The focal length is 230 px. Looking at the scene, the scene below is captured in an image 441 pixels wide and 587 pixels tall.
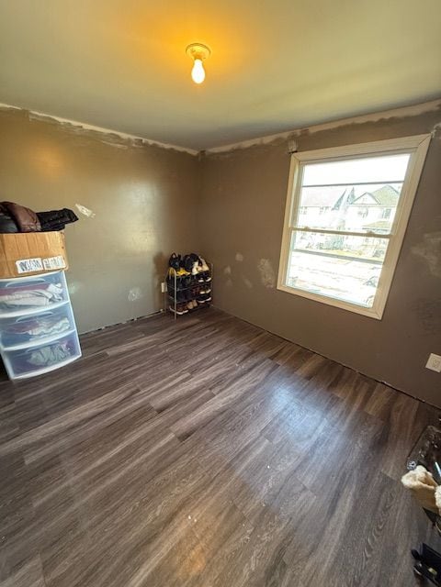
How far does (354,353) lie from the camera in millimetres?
2168

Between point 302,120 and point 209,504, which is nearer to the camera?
point 209,504

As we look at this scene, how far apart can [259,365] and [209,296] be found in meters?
1.46

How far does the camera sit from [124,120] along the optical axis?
6.73 feet

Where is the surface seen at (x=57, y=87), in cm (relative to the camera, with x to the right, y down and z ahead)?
(-107, -136, 150)

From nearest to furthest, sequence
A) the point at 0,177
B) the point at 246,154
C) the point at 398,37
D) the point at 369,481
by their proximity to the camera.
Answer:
the point at 398,37 < the point at 369,481 < the point at 0,177 < the point at 246,154

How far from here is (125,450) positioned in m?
1.41

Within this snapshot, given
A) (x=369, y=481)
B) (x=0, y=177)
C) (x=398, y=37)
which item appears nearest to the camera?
(x=398, y=37)

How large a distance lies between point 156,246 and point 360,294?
7.93 ft

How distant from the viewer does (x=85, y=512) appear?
43.9 inches

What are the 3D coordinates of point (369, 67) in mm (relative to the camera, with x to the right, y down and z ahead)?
(779, -1182, 1188)

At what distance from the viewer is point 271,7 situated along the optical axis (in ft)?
2.78

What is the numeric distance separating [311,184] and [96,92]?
6.17 feet

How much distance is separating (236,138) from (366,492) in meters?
3.13

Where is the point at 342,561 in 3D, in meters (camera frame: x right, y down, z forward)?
(0.52, 1.16, 0.98)

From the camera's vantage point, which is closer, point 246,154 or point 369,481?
point 369,481

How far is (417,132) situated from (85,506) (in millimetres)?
3031

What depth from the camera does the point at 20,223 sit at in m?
1.69

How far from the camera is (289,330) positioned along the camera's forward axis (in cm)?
264

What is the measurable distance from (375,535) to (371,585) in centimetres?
19

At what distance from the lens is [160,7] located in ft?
2.82

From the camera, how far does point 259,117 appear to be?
1.90 m
